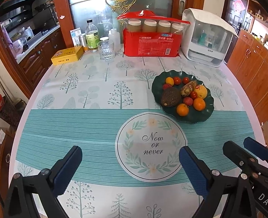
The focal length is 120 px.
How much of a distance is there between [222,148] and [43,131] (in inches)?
23.90

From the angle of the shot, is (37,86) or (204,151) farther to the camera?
(37,86)

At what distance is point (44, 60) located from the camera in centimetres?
118.6

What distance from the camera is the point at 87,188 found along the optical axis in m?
0.23

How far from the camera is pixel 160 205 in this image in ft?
0.69

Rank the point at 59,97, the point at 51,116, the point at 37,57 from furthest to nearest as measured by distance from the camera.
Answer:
the point at 37,57
the point at 59,97
the point at 51,116

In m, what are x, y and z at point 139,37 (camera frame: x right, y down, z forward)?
(0.027, -0.315, 0.446)

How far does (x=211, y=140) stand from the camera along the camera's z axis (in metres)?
0.31

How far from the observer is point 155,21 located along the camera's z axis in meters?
0.40

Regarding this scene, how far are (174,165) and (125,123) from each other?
0.598 feet

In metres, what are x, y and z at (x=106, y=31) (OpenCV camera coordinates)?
(-0.166, -0.483, 0.605)

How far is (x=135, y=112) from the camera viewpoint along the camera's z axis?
1.193 feet

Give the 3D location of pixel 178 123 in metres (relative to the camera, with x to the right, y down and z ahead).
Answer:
(0.136, 0.043, 0.343)

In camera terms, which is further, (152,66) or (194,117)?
(152,66)

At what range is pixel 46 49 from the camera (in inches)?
46.78

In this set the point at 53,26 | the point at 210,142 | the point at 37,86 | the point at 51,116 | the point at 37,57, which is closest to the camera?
the point at 210,142

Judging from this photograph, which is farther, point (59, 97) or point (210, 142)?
point (59, 97)

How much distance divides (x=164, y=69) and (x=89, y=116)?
0.38 metres

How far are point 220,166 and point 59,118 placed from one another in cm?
55.2

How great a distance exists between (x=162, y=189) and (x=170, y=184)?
2.5cm

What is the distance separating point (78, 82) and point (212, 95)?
22.32 inches

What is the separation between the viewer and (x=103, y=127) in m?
0.33

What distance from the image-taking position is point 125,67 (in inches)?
19.57
